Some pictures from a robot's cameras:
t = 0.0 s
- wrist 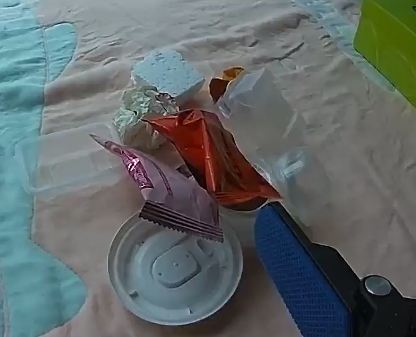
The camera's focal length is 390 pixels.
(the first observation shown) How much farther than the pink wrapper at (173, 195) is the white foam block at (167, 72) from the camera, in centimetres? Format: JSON {"result_cm": 17.4}
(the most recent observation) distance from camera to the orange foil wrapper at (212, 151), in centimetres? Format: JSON {"result_cm": 26.1}
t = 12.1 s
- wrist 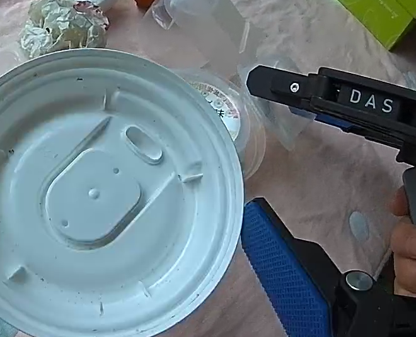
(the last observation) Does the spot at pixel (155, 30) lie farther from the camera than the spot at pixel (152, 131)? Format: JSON {"result": true}
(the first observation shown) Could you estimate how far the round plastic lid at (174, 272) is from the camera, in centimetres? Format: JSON {"result_cm": 27.8}
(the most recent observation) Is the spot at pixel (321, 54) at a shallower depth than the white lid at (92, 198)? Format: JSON {"result": false}
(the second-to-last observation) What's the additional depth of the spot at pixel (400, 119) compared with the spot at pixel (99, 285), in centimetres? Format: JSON {"result_cm": 18.8}
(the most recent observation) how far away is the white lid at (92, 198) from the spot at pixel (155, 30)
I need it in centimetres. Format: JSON {"result_cm": 22.1}
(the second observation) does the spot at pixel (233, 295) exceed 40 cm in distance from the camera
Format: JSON {"result": false}
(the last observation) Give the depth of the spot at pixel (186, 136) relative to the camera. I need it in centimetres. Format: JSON {"result_cm": 12.6}
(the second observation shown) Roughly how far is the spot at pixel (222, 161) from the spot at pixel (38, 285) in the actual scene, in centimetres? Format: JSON {"result_cm": 6.8}
